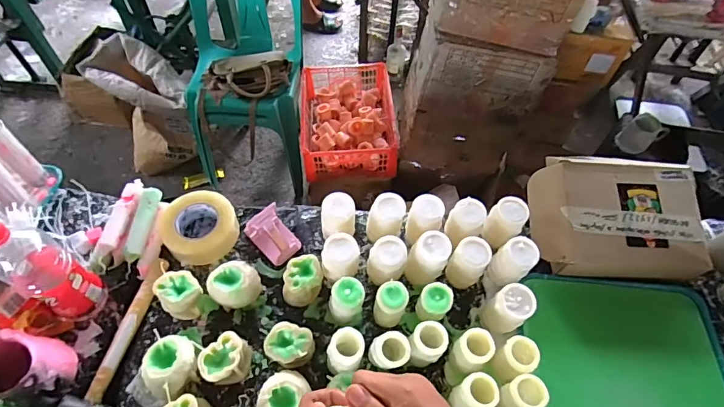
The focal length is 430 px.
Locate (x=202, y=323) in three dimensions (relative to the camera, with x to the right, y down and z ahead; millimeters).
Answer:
(-274, 207, 739)

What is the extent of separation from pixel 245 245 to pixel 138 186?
233 millimetres

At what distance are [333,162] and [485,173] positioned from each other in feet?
1.80

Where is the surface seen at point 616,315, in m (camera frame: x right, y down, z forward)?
(0.453, 0.200, 0.765)

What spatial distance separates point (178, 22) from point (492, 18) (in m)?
1.10

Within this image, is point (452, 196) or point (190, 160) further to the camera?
point (190, 160)

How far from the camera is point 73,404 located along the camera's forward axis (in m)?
0.64

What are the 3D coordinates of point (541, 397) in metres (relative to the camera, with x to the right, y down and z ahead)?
(0.255, 0.275, 0.609)

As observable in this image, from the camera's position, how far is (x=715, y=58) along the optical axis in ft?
6.34

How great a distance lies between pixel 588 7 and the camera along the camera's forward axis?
1232 millimetres

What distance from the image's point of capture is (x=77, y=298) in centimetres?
68.0

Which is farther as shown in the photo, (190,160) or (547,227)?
(190,160)

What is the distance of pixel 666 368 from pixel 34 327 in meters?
1.04

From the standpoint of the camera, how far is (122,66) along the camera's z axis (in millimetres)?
1480

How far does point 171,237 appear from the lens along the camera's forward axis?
76.7 centimetres

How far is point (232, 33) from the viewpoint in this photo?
161.8 cm

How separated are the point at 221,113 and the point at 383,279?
94.6 centimetres

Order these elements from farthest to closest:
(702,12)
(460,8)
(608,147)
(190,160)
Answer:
(190,160), (608,147), (702,12), (460,8)

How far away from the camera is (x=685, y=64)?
192.9 cm

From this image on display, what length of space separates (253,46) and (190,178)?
0.57m

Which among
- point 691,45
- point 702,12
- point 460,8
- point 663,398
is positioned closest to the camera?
point 663,398

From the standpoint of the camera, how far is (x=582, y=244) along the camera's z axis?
769 millimetres
